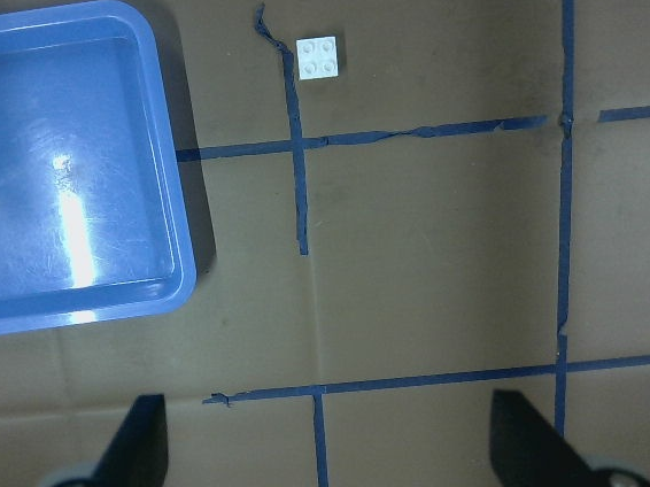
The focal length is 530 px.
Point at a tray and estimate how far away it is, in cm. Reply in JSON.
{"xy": [171, 167], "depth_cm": 43.9}
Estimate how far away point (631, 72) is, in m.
0.458
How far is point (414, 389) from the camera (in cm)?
51.9
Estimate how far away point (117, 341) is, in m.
0.507
